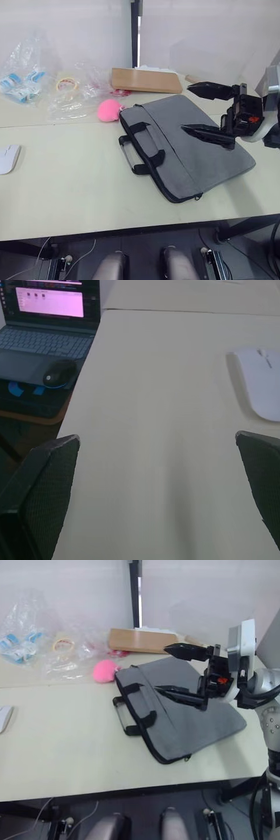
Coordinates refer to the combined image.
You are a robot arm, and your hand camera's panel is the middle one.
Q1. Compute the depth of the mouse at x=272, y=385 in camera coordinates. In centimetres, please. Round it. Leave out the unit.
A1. 23

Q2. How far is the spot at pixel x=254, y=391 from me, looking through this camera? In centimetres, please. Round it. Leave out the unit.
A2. 23

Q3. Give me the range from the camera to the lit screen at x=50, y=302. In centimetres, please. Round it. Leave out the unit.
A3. 67

